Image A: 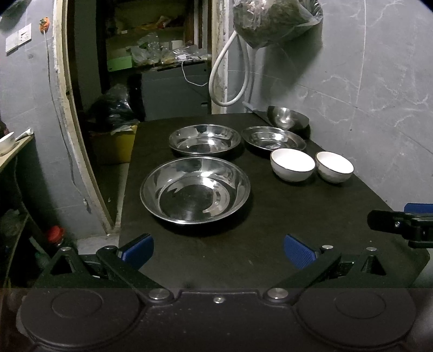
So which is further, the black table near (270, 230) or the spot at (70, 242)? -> The spot at (70, 242) is deeper.
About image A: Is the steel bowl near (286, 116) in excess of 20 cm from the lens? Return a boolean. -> True
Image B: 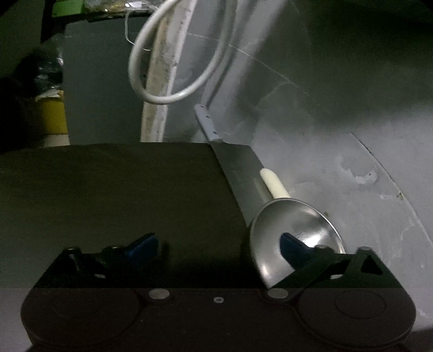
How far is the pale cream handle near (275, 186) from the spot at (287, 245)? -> Roughly 15.1 cm in a straight line.
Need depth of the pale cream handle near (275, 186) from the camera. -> It's 27.4 cm away.
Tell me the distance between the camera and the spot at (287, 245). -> 13.2 cm.
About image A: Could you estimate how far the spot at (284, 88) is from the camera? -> About 59.7 cm.
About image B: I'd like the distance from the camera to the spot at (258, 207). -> I'd estimate 25.7 cm.
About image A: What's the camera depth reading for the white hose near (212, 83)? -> The white hose near (212, 83) sits about 71.3 cm away.
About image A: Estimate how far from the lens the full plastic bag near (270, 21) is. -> 38.1 cm, roughly.
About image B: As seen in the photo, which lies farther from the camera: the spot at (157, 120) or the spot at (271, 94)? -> The spot at (157, 120) is the farther one.
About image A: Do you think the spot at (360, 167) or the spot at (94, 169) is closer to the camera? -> The spot at (360, 167) is the nearer one.
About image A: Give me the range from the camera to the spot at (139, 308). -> Around 4.9 cm.
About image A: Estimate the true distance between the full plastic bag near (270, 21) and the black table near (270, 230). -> Close to 50.1 cm.
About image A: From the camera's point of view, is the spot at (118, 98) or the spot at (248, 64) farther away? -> I'd go with the spot at (118, 98).
